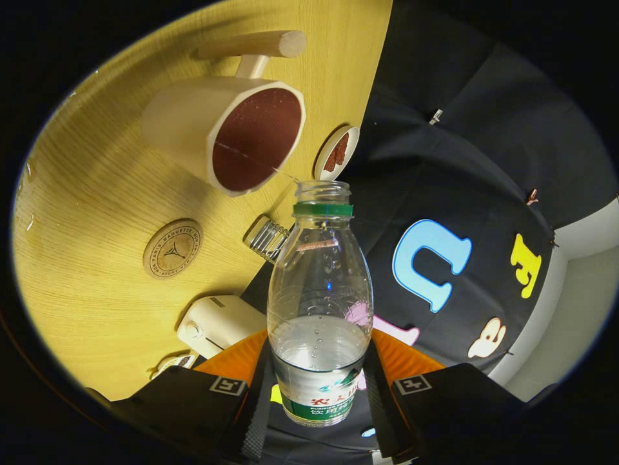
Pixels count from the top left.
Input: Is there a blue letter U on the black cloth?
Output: Yes, there is a blue letter U on the black cloth.
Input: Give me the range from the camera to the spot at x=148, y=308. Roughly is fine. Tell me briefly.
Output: Roughly 231 millimetres from the viewpoint.
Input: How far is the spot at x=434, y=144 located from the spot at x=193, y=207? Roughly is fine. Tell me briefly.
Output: About 964 millimetres, straight-line.
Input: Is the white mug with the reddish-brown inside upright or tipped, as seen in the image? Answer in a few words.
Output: Tipped on its side
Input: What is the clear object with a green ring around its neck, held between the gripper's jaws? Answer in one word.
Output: Bottle
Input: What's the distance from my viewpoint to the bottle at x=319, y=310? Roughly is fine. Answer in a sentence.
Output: The depth is 94 millimetres.
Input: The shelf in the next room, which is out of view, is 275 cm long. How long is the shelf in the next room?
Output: The shelf in the next room is 275 cm long.
